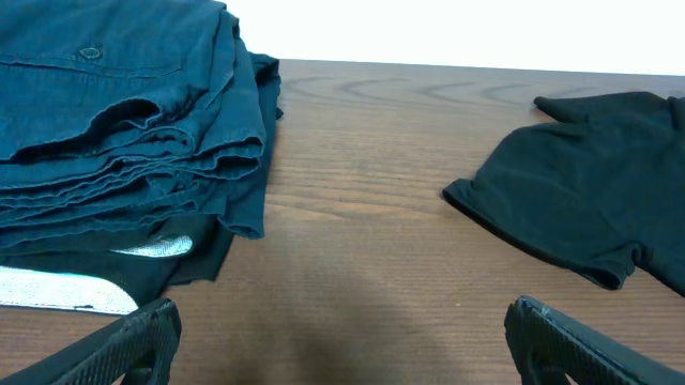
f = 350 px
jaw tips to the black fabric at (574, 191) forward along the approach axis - 0.229 metres
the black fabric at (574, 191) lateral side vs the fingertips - right
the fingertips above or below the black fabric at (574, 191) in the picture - below
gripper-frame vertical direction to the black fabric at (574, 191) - down
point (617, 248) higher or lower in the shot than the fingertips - higher
